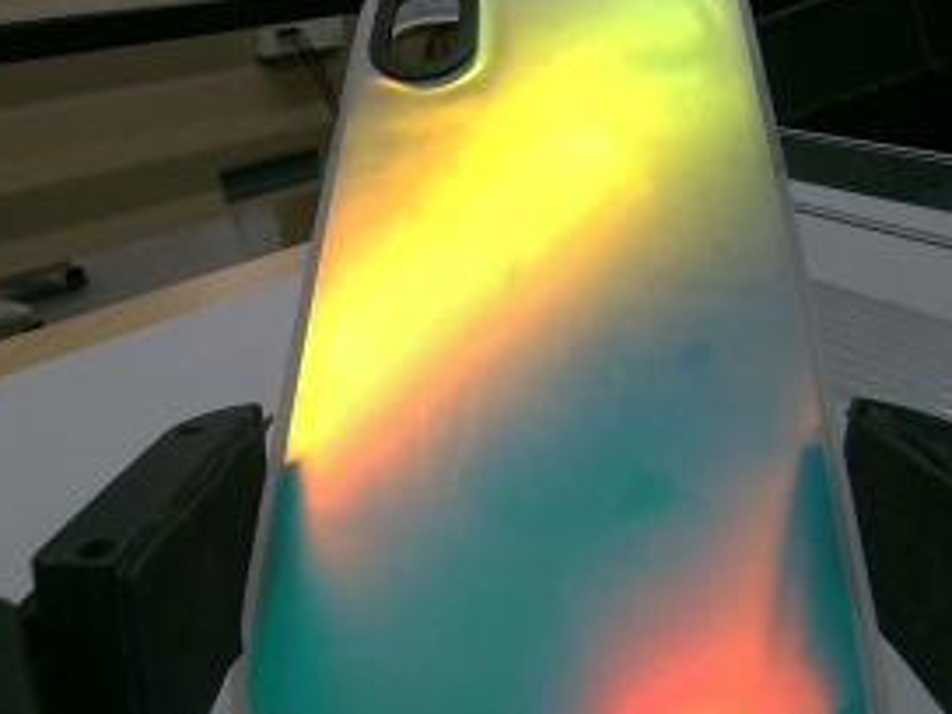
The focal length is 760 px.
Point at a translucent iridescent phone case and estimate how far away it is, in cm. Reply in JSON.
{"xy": [561, 621], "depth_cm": 9.0}
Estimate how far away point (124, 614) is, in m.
0.066
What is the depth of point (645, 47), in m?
0.143
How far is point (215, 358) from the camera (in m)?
0.364
